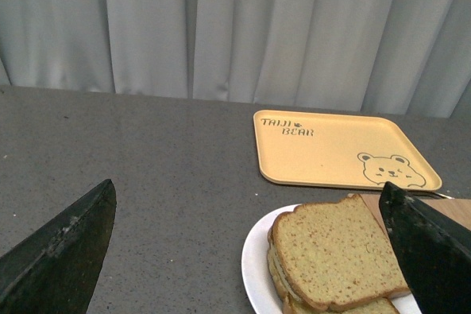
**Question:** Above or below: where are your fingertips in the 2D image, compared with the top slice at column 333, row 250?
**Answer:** above

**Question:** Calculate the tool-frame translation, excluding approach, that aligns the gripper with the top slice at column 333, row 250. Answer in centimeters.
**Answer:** right: 11.5 centimeters, down: 21.3 centimeters

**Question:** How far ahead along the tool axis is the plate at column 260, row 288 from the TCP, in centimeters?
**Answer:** approx. 12.8 centimeters

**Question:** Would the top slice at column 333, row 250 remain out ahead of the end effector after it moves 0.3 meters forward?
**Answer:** nope

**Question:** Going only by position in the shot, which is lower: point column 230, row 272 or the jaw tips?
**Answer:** point column 230, row 272

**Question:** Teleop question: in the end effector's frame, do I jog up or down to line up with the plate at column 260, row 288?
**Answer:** down

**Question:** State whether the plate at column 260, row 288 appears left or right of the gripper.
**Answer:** right

